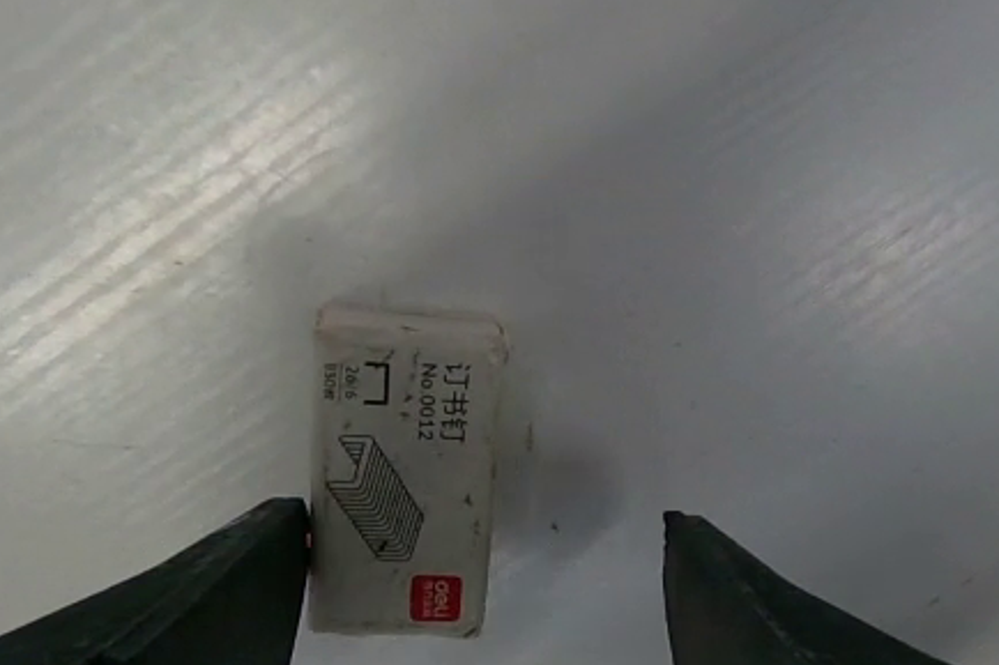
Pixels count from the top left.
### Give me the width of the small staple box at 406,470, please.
0.028 m

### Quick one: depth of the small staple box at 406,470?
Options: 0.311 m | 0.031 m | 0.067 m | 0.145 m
0.145 m

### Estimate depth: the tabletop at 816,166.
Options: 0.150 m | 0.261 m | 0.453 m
0.150 m

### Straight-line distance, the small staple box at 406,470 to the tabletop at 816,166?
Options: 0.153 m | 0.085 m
0.085 m

